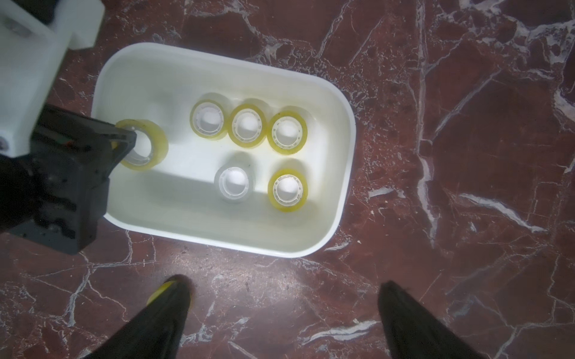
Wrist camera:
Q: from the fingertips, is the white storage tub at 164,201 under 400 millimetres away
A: Yes
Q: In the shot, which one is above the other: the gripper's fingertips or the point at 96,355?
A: The gripper's fingertips
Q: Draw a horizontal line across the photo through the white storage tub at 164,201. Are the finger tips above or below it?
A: Below
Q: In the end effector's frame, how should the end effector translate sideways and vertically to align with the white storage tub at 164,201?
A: 144 millimetres left, then 46 millimetres down
